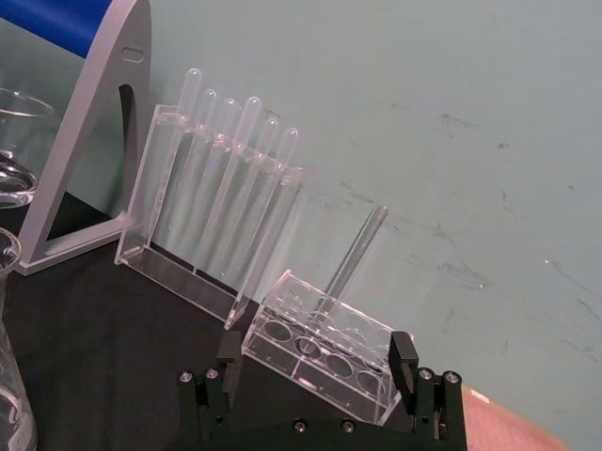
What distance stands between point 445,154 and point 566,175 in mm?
104

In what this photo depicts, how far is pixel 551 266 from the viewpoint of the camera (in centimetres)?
34.9

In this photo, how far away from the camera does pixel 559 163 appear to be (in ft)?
1.067

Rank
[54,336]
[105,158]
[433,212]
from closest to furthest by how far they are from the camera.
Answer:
[54,336]
[433,212]
[105,158]

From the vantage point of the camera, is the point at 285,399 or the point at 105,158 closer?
the point at 285,399

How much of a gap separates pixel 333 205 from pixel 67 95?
377 mm

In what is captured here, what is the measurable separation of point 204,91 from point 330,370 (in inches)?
11.99

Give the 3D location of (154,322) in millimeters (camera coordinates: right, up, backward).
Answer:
(-140, -94, -359)

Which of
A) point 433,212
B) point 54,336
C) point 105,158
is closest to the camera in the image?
point 54,336

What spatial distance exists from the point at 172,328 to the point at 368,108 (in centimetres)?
28.9

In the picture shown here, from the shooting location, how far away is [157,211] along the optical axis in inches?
16.71

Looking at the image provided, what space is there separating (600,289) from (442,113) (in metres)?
0.222

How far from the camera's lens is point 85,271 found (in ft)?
1.255

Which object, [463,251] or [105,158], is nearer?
[463,251]

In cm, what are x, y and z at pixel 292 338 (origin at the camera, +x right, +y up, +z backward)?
(-0.7, -12.0, -39.3)

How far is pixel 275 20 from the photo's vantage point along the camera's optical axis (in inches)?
14.55

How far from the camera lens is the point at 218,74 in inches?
15.89

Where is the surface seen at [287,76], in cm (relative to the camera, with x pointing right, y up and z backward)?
(-1.2, 15.4, -38.0)

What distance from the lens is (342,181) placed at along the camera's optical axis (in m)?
0.390

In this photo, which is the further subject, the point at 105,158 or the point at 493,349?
the point at 105,158

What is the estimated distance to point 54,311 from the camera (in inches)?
12.77

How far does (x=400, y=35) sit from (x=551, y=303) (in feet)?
0.970

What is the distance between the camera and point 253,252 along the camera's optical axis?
0.448 m
